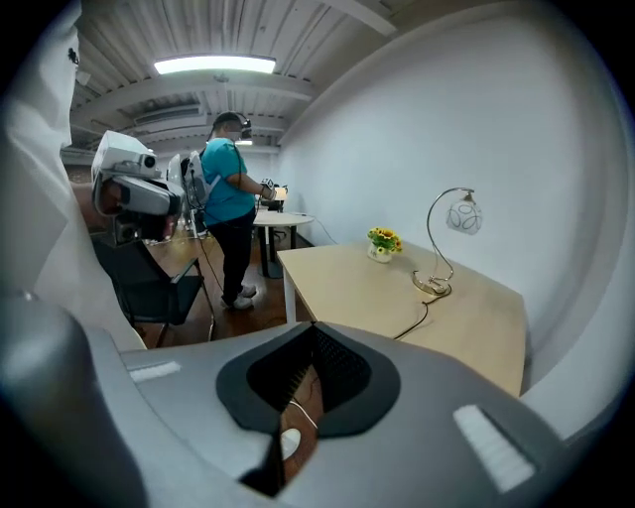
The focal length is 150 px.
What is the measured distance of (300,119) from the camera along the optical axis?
2344mm

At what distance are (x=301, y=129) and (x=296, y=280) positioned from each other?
332.1 centimetres

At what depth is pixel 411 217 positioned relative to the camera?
105.6 cm

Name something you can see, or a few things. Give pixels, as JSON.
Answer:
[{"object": "lamp", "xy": [464, 215]}]

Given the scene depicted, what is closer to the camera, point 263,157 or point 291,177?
point 291,177

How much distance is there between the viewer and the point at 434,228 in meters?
0.894

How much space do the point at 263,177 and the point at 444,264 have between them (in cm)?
540.0

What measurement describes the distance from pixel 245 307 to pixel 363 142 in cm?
201.9

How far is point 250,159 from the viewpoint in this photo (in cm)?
429.0

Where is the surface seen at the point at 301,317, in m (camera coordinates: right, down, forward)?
(-0.150, 0.604, 1.263)

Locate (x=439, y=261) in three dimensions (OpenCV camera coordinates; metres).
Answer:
(0.734, 0.067, 0.762)

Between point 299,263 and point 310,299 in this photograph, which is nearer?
point 310,299

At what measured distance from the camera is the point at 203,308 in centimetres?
118.0

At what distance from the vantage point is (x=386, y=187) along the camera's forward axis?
1220mm

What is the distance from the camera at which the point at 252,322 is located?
113.5 centimetres

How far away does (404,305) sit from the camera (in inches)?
16.62

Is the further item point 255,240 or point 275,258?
point 255,240

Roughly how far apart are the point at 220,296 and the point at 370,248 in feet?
4.998
